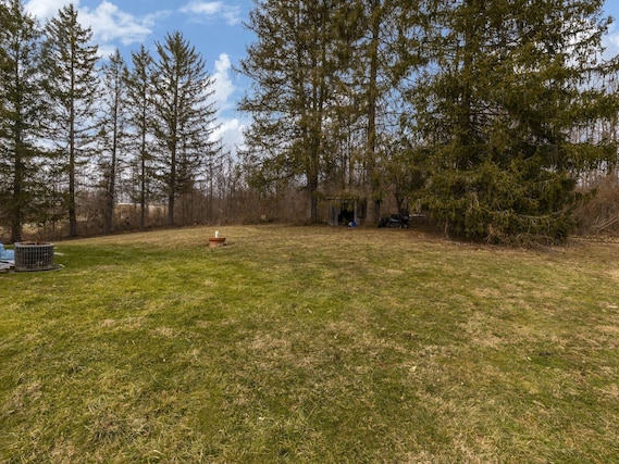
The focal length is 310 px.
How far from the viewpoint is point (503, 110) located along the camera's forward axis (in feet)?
30.2

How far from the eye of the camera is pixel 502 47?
9.47 m

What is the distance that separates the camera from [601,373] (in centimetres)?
252

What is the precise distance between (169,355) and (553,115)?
10291mm

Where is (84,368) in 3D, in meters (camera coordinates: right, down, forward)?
(-1.67, 1.01, 2.23)

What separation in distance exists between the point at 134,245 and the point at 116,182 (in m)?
13.1

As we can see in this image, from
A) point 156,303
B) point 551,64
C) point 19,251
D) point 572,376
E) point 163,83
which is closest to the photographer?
point 572,376

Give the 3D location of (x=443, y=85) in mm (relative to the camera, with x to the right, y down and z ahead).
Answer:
(3922, -4335, 9382)

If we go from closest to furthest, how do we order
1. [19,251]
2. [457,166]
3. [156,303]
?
[156,303] → [19,251] → [457,166]

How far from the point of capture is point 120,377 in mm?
2144

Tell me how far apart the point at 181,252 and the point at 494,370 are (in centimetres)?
668

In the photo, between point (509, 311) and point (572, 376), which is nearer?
point (572, 376)

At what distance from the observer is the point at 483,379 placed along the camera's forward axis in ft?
7.73

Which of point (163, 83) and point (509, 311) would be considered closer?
point (509, 311)

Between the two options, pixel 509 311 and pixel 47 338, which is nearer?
pixel 47 338

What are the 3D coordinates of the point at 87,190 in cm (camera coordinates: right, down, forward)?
(-1331, -246, 1800)

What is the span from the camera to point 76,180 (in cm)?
1692

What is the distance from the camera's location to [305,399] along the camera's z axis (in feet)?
6.72

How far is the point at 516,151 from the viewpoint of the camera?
9.17m

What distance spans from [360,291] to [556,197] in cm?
746

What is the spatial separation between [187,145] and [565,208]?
1949cm

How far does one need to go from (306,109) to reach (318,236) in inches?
257

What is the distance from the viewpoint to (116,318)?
315cm
